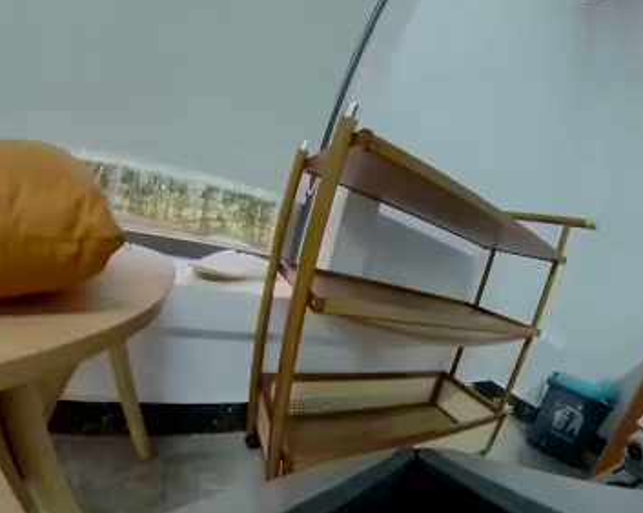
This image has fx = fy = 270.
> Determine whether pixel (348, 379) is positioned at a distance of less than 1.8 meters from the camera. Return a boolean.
true
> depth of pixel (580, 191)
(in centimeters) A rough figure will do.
That's 89 centimeters.
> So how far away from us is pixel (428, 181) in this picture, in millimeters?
364 millimeters from the camera.
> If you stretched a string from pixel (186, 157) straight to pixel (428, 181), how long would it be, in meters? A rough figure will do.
0.61 meters or so.
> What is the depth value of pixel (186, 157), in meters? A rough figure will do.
That's 0.70 meters.
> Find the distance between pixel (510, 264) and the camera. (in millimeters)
Roughly 938 millimeters.
